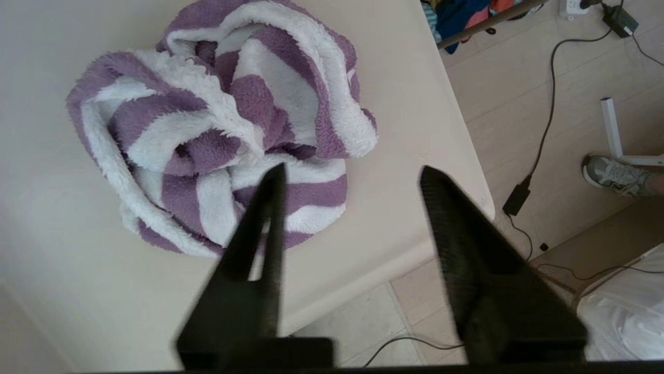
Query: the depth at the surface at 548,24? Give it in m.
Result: about 1.208 metres
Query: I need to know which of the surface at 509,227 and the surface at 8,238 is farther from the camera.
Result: the surface at 509,227
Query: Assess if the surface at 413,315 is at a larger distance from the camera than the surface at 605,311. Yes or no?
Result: yes
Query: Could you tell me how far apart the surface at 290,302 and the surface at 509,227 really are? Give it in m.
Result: about 1.248 metres
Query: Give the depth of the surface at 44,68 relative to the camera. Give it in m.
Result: about 0.226 metres
